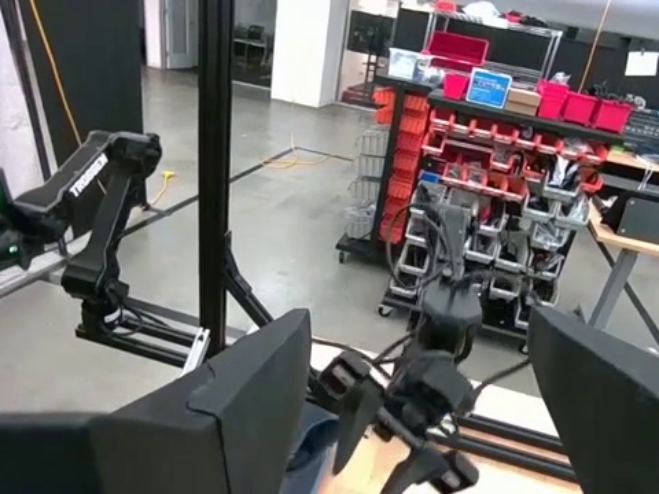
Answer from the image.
[request] Depth check: is pixel x=256, y=32 in front of pixel x=503, y=217 from the camera's point of view? Answer yes or no.
[reply] No.
[request] Pixel x=419, y=153 or pixel x=562, y=376: which one is farther away from the camera?
[reply] pixel x=419, y=153
[request] Is pixel x=441, y=121 more than 3.6 m from where the picture was taken? Answer yes or no.
[reply] No.
